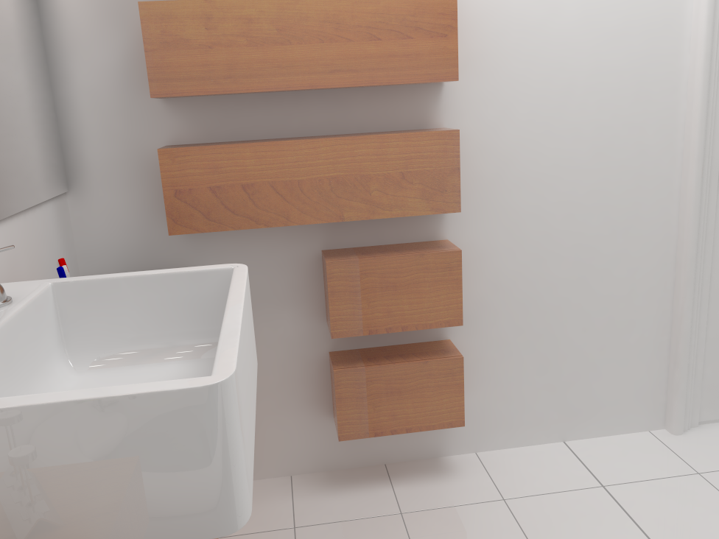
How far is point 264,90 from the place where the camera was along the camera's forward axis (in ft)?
5.92

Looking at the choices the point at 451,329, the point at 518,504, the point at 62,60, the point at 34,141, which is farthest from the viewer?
the point at 451,329

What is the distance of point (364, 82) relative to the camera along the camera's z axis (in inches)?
72.3

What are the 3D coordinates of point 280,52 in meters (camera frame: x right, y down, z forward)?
(-0.22, -0.59, 1.79)

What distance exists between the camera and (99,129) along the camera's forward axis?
1.92 metres

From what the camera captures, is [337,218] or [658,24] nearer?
[337,218]

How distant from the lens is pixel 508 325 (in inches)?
88.8

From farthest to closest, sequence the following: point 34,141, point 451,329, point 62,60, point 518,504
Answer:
point 451,329, point 518,504, point 62,60, point 34,141

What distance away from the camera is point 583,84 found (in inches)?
82.2

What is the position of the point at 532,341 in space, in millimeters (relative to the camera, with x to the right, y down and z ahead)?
(607, 251, 2285)

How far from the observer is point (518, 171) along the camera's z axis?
6.99 ft

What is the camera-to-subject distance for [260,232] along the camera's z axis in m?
2.06

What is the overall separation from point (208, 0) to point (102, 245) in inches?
31.4

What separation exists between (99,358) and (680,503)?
5.72 feet

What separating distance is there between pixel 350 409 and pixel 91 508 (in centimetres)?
129

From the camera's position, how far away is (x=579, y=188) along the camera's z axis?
2171mm

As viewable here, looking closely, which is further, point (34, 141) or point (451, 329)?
point (451, 329)

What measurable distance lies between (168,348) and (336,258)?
684mm

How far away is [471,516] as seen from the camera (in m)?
2.01

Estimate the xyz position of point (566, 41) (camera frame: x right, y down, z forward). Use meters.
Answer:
(0.65, -0.72, 2.05)

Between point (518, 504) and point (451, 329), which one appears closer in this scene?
point (518, 504)

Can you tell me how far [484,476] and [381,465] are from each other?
0.36 meters

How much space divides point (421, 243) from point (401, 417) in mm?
564
